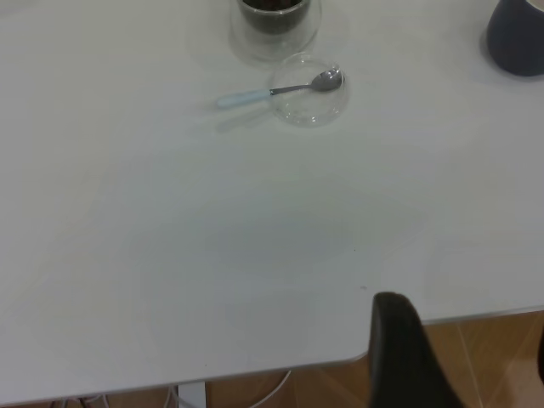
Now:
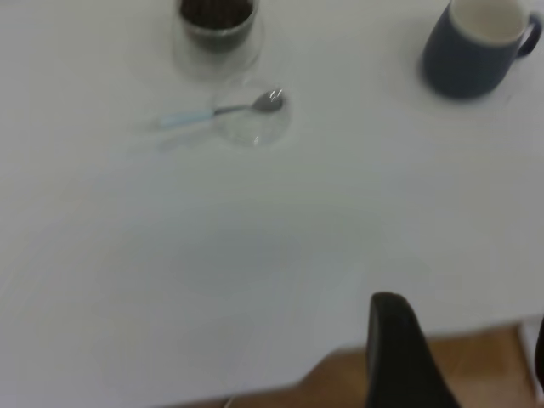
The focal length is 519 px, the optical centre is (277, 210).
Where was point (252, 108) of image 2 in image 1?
[309, 88]
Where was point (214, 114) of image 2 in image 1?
[271, 94]
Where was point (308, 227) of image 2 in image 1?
[366, 207]
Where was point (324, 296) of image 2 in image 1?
[382, 275]
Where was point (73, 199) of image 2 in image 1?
[139, 179]
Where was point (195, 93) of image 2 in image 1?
[253, 75]
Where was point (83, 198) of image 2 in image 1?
[148, 178]
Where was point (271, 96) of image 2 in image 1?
[329, 75]
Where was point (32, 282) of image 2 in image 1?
[103, 257]
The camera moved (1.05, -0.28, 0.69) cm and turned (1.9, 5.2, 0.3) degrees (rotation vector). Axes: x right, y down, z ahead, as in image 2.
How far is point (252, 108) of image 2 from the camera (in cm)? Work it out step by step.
Match in image 1: (309, 88)
Lens distortion: small
Corrected for the turn = (309, 88) rotated by (-1.9, -5.2, -0.3) degrees = (261, 106)
Disparity in x = 261 - 252 = 9 px, too small to triangulate
Depth by eye ~ 56.8 cm
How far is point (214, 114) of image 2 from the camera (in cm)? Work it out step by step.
Match in image 1: (271, 94)
Lens distortion: small
Corrected for the turn = (271, 94) rotated by (-1.9, -5.2, -0.3) degrees = (223, 112)
Disparity in x = 223 - 214 = 9 px, too small to triangulate
Depth by eye ~ 56.3 cm
